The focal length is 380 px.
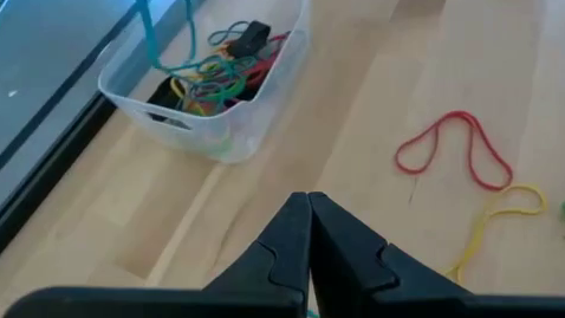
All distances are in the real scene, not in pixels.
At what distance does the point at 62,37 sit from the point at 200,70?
2.097 metres

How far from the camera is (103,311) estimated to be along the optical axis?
0.115 ft

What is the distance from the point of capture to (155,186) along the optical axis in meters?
0.348

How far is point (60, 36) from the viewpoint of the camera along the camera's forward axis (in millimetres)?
2050

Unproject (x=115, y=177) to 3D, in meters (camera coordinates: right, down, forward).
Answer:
(-0.161, 0.018, 0.359)

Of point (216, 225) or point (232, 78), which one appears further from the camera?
point (232, 78)

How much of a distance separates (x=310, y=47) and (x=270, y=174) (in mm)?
159

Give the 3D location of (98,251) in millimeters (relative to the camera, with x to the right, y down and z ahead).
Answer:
(-158, 79, 321)

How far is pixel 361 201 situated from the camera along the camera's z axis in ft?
1.024

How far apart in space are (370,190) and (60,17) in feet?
8.088

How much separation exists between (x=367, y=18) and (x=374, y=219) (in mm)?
237

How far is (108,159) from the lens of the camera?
0.373 meters

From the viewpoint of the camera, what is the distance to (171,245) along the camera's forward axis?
1.033ft

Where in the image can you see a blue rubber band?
(164,21)

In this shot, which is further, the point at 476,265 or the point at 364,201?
the point at 364,201

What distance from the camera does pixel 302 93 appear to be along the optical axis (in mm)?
380

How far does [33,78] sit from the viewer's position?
6.166 ft
